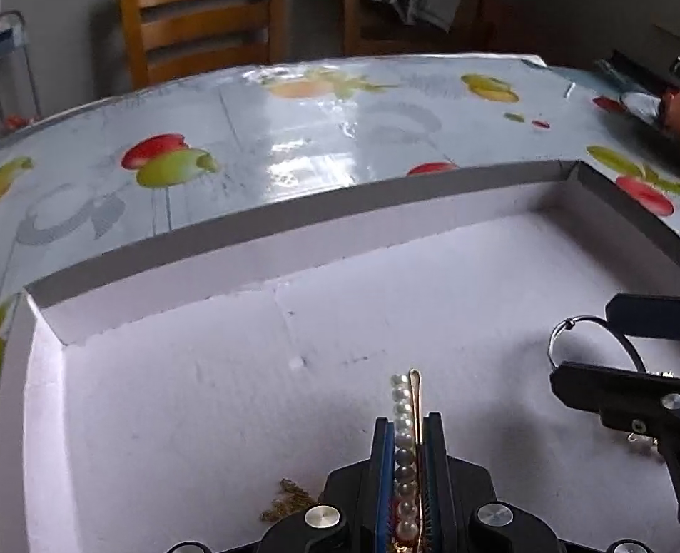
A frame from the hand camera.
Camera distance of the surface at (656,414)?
Estimated at 96 mm.
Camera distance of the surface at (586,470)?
Estimated at 128 mm.
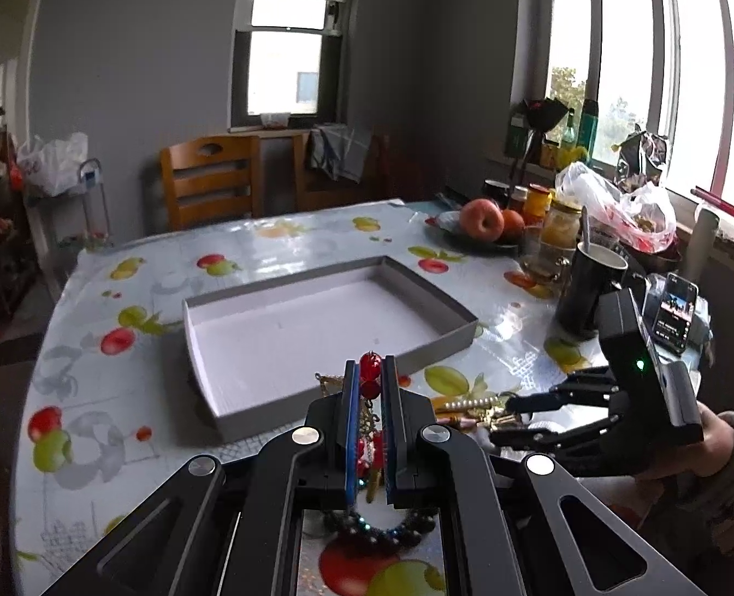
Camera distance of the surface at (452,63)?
Estimated at 1183 mm.
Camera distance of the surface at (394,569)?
Estimated at 172 mm.
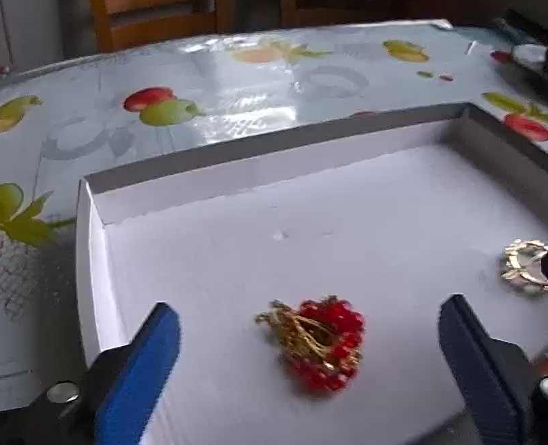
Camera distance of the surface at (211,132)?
Estimated at 337 mm.
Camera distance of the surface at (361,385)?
Estimated at 169 mm.
